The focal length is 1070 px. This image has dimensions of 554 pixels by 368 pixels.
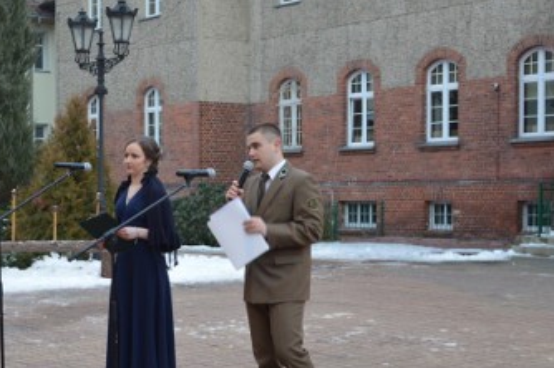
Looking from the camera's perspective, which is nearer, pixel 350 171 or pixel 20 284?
pixel 20 284

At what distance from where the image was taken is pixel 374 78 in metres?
27.3

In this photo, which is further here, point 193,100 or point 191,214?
point 193,100

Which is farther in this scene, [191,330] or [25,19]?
[25,19]

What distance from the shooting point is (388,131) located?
26.9 metres

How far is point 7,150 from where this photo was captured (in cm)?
2134

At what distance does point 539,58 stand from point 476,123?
2.01m

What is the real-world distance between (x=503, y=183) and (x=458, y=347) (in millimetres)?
14548

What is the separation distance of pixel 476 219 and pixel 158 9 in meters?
12.1

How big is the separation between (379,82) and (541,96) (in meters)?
4.64

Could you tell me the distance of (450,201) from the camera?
25.4 m

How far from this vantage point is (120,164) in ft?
112

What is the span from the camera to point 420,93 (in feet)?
86.1

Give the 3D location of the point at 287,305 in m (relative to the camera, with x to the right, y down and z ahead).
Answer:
(0.06, 0.71, 6.25)

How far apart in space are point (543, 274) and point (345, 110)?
1090 cm

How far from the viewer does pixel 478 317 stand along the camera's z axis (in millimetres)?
12520

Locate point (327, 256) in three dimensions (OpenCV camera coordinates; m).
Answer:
(1.09, 1.56, 23.19)

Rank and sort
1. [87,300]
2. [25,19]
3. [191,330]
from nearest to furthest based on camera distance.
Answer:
[191,330], [87,300], [25,19]

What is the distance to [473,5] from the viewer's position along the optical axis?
25178 mm

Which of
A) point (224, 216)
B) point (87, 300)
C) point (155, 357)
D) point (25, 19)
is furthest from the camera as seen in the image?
point (25, 19)

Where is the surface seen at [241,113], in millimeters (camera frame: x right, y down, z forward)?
(-1030, -2022, 30840)

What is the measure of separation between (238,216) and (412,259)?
53.8 feet

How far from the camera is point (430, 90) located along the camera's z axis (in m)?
26.2
